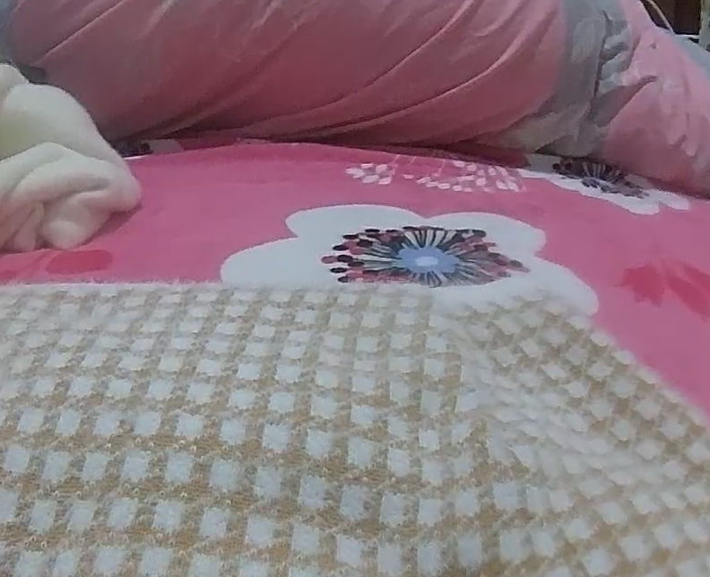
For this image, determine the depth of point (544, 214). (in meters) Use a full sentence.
Relative to the camera, point (544, 214) sits at a depth of 0.588 m.

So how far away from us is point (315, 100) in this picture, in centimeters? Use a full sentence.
The depth of point (315, 100) is 68.0 cm.

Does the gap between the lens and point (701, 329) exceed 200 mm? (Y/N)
Y.

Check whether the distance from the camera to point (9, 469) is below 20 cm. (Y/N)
Y.

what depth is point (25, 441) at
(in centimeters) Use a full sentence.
The distance from the camera to point (25, 441) is 16.4 cm.

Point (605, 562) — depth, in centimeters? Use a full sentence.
The range from the camera to point (605, 562) is 14.3 cm.

